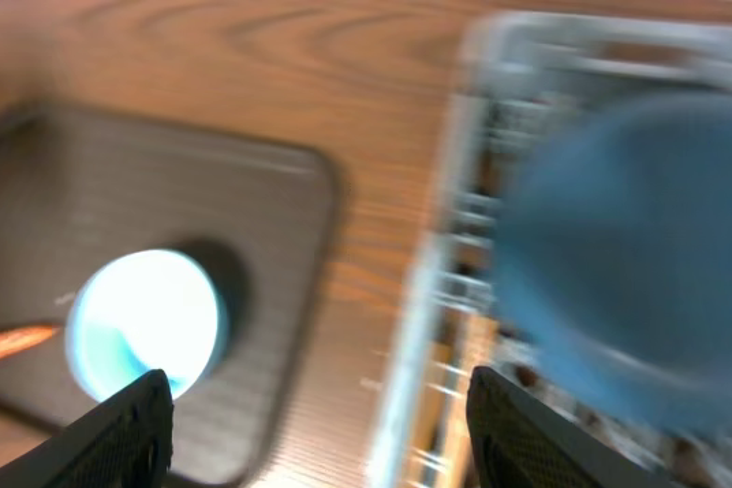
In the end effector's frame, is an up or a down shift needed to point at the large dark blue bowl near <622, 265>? Down
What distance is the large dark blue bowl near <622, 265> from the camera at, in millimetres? 232 mm
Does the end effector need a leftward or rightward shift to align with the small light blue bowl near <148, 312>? Left
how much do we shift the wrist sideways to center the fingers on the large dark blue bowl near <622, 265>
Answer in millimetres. Right 164 mm
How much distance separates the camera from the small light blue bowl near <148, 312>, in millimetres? 379 mm
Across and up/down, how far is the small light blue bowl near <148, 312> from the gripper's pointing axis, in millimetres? Left 140 mm; down 139 mm
